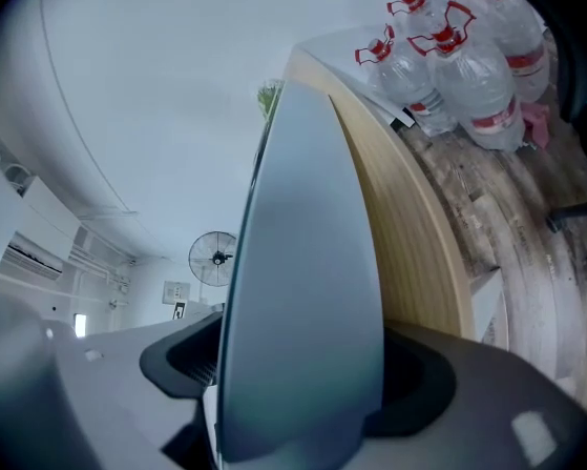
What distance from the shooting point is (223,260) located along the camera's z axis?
220.1 centimetres

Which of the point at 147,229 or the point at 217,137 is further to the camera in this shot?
the point at 147,229

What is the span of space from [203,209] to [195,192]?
26.2 cm

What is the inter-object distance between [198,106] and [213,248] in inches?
72.01

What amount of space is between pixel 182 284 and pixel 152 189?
2.527 metres

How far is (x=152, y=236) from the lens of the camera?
6.281 ft

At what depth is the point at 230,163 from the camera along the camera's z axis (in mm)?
1011

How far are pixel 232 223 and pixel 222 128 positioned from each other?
110.5 cm

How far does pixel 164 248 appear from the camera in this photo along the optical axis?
2.342m

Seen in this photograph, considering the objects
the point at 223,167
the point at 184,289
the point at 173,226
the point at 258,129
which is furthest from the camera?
the point at 184,289

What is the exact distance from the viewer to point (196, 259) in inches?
84.22

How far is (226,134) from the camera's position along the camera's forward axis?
2.639ft

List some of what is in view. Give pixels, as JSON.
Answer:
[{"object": "slab", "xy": [301, 289]}]

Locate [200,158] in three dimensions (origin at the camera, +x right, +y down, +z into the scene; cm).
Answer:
(-63.4, -53.1, 93.3)

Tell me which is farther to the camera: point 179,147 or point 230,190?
point 230,190

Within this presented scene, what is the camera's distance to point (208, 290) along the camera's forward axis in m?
2.736

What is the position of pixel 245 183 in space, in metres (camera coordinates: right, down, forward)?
(-0.380, -0.410, 1.196)

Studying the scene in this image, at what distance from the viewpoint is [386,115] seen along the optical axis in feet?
2.366
